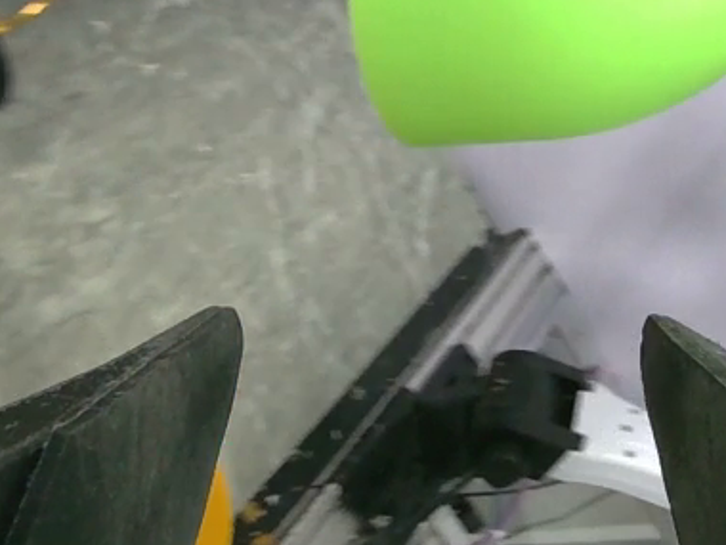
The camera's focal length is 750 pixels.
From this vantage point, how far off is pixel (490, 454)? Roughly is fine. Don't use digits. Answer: fifty-one centimetres
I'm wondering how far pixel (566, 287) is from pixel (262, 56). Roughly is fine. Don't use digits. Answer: forty-three centimetres
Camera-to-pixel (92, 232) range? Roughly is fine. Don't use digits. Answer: forty-nine centimetres
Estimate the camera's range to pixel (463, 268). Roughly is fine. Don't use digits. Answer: seventy-three centimetres
